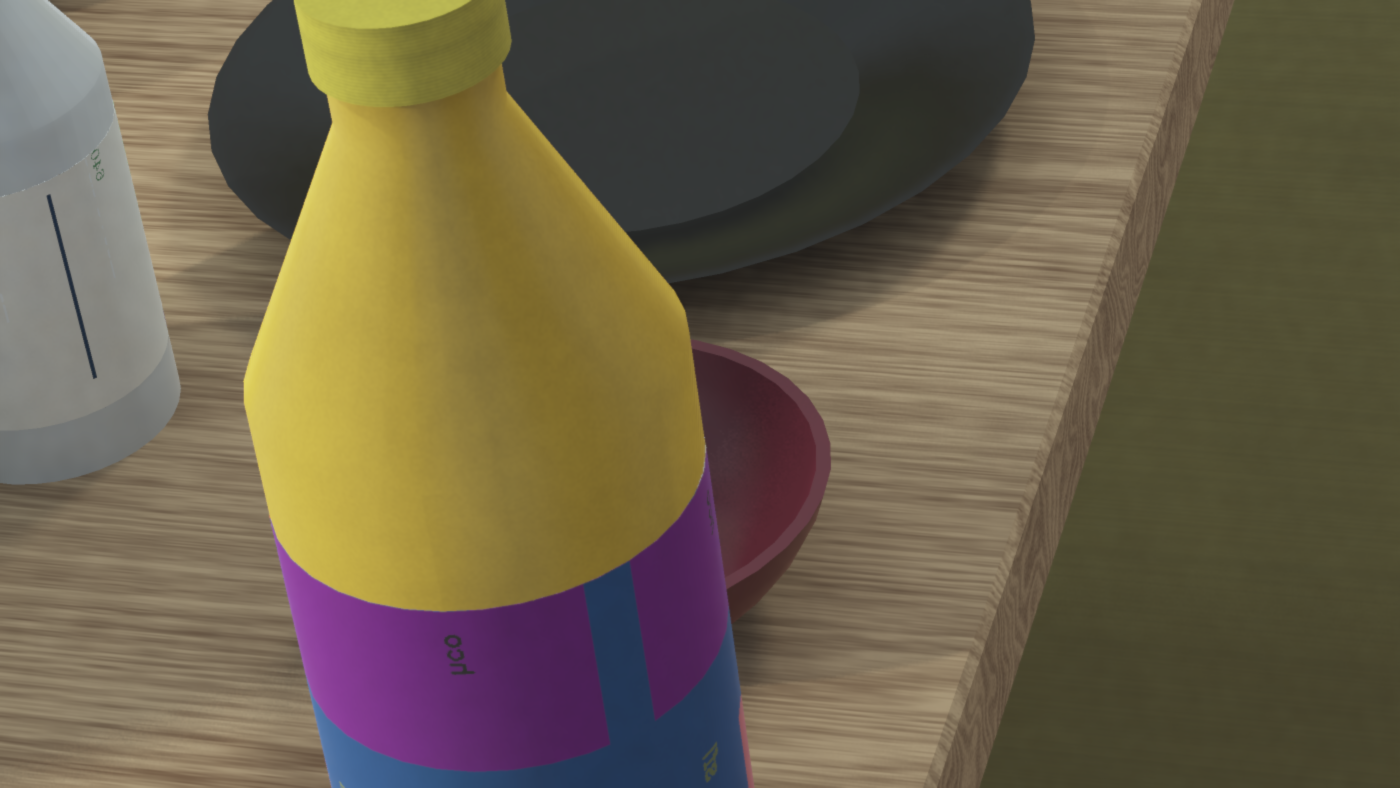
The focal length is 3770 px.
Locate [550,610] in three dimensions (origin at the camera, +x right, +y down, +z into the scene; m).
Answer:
(-0.023, 0.033, 0.569)

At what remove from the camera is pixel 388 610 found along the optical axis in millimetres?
571

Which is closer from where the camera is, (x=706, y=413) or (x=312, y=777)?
(x=312, y=777)

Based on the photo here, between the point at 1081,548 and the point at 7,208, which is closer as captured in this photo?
the point at 7,208

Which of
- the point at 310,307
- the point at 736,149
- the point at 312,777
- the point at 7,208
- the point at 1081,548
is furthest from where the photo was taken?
the point at 1081,548

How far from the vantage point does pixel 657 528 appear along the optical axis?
575 millimetres

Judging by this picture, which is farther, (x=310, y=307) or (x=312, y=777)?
(x=312, y=777)

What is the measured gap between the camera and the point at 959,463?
2.638ft

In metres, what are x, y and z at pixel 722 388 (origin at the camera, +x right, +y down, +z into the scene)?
(0.005, -0.001, 0.794)

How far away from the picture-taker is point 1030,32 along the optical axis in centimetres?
91.2

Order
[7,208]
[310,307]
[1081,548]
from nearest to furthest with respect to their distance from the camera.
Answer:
[310,307] → [7,208] → [1081,548]

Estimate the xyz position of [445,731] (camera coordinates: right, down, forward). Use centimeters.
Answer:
(-3.9, 5.2, 58.3)

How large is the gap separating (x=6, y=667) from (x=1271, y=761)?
3.057 ft

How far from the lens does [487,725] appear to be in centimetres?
58.0

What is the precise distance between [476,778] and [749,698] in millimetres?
168

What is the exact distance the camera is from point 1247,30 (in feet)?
4.63

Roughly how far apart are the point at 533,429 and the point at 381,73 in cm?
5.8

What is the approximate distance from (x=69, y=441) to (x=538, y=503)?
0.974 ft

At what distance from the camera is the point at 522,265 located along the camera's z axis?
21.74 inches

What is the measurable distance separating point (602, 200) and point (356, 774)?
1.036 feet

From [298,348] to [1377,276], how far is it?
3.138 feet

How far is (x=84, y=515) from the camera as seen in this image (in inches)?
32.48

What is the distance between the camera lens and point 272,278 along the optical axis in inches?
35.18
